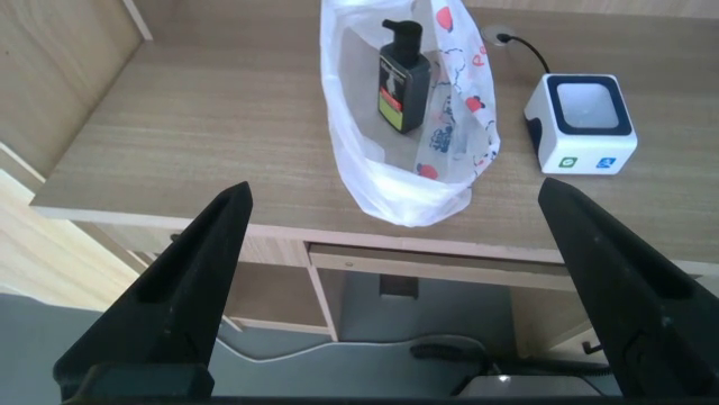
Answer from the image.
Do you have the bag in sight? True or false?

true

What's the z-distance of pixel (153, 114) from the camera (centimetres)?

about 51 cm

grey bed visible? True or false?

false

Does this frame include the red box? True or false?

false

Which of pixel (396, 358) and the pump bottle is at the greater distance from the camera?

pixel (396, 358)

